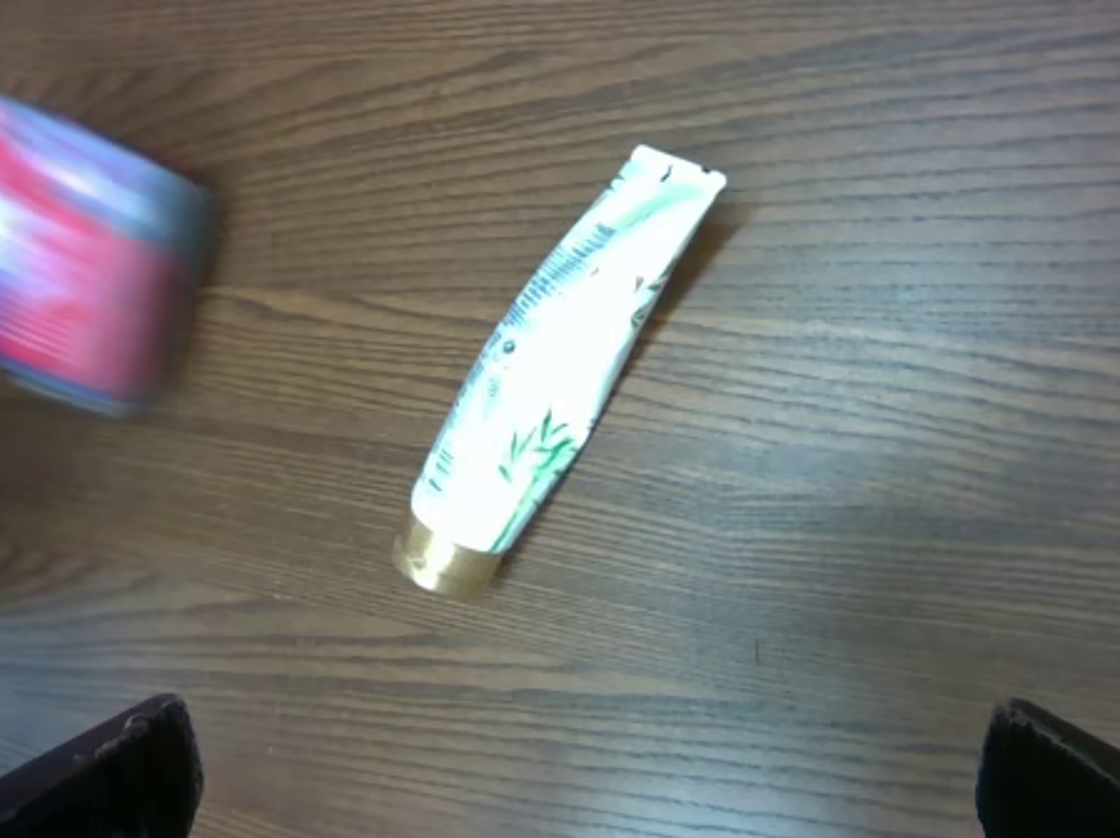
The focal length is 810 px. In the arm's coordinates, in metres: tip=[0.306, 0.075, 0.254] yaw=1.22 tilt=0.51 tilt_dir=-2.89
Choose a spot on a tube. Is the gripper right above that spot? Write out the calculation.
Tube: pixel (537, 385)
Going straight down, the gripper lands at: (772, 517)
Error right in the picture ≈ -0.091 m
Error up in the picture ≈ 0.055 m
Picture right, in the arm's axes = (cos(yaw), sin(yaw)) = (cos(1.22), sin(1.22)) = (0.344, 0.939)
Picture up, in the arm's axes = (-sin(yaw), cos(yaw)) = (-0.939, 0.344)
Move = error right × picture right + error up × picture up = -0.091 × (0.344, 0.939) + 0.055 × (-0.939, 0.344) = (-0.083, -0.067) m
New position = tip + move = (0.306, 0.075) + (-0.083, -0.067) = (0.223, 0.008) m
Length of the move = √((-0.083)² + (-0.067)²) = 0.107 m
Lined up (within 0.02 m)? 0.107 ≥ 0.02, so no
